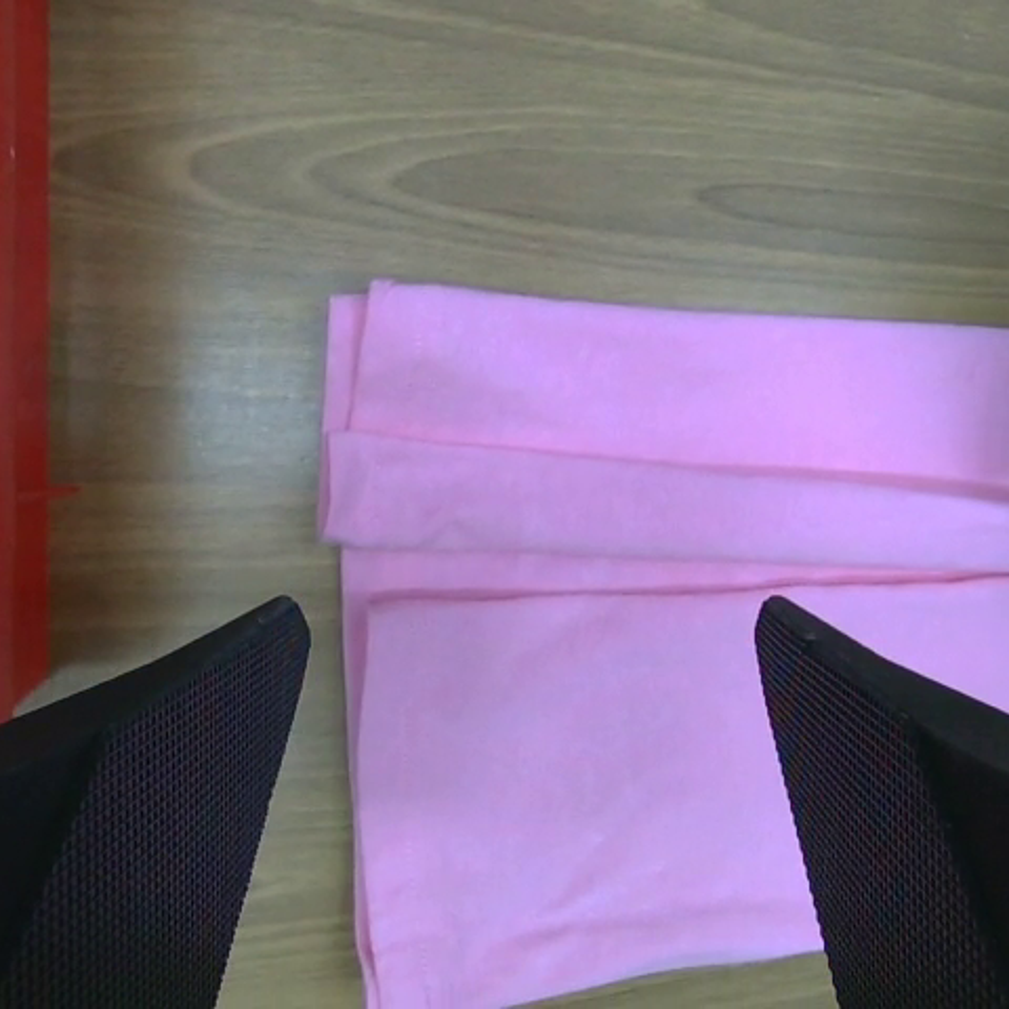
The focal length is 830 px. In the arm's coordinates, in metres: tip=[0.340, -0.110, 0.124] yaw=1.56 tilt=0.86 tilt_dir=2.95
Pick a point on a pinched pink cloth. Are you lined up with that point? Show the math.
Pinched pink cloth: pixel (570, 492)
Spot straight below the gripper: (467, 565)
Error right in the picture ≈ 0.032 m
Error up in the picture ≈ 0.022 m
Picture right, in the arm's axes = (cos(yaw), sin(yaw)) = (cos(1.56), sin(1.56)) = (0.011, 1.000)
Picture up, in the arm's axes = (-sin(yaw), cos(yaw)) = (-1.000, 0.011)
Move = error right * picture right + error up * picture up = 0.032 * (0.011, 1.000) + 0.022 * (-1.000, 0.011) = (-0.022, 0.032) m
New position = tip + move = (0.340, -0.110) + (-0.022, 0.032) = (0.318, -0.078) m
Distance to move = sqrt((-0.022)^2 + 0.032^2) = 0.039 m
Lined up (within 0.02 m)? 0.039 >= 0.02, so no
